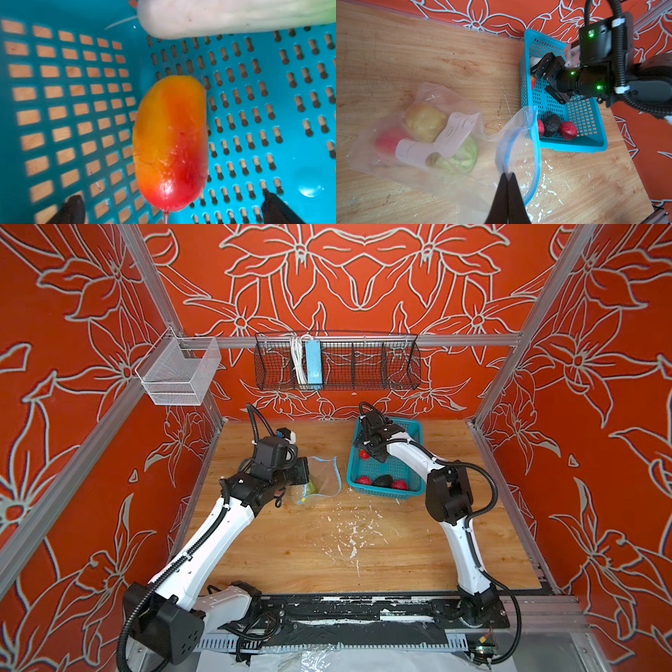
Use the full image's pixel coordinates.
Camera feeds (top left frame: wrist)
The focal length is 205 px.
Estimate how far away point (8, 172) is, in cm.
8.4
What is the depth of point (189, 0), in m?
0.11
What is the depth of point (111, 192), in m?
0.12
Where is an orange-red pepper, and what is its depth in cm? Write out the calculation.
Location: (171, 144)
Edges: (133, 158), (208, 155)
Size in pixels = √((208 − 133)² + (158 − 155)²) = 75 px
Real size ≈ 4.5 cm
Depth = focal length × real size ÷ size in pixels = 205 × 4.5 ÷ 75 = 12.3 cm
